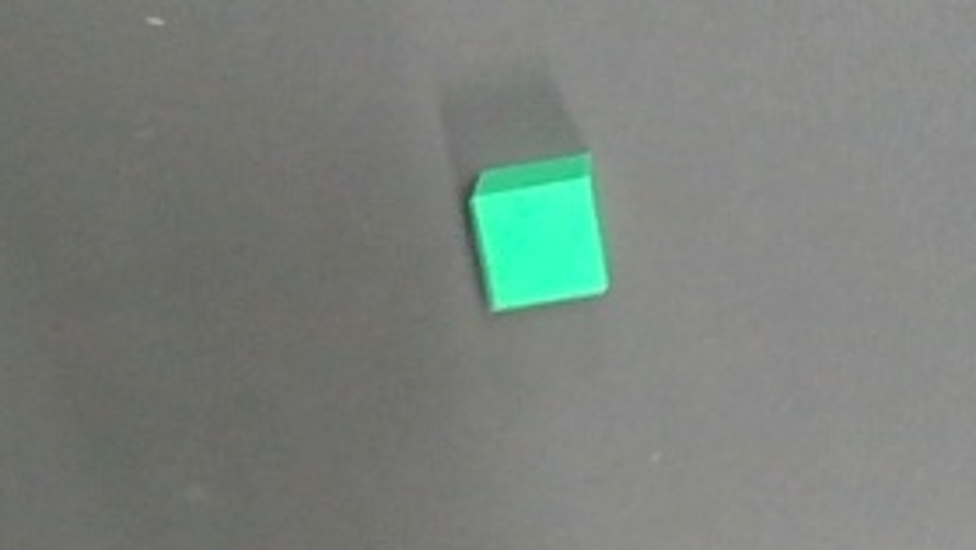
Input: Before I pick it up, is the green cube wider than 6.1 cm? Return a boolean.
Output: False
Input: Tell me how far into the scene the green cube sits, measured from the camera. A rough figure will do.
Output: About 41 cm.
